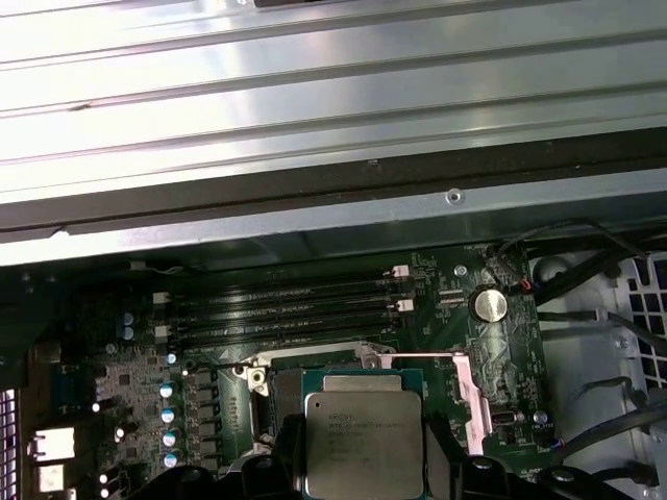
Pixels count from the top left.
Is distance camera to point (228, 170) smaller than 0.2 m? True or false?
Answer: False
Now find how far the cpu at pixel (363, 442) is from point (419, 326). (in meters) Round it.
Answer: 0.12 m
Tell me the distance between the camera and the cpu at pixel (363, 442). (in meters) Round it.
Answer: 0.15 m
Depth to point (517, 382), please. (in meters) Round it.
Answer: 0.25 m
depth from camera for point (595, 32)
(in meters) Round it.
Answer: 0.30 m
How far off is point (403, 99) from whoever took this picture in meters? Round it.
Answer: 0.30 m
Along the viewing direction, how far away is point (529, 172) in meters? Round it.
Answer: 0.12 m
Depth reading at point (419, 326) in meters? Round it.
Answer: 0.26 m
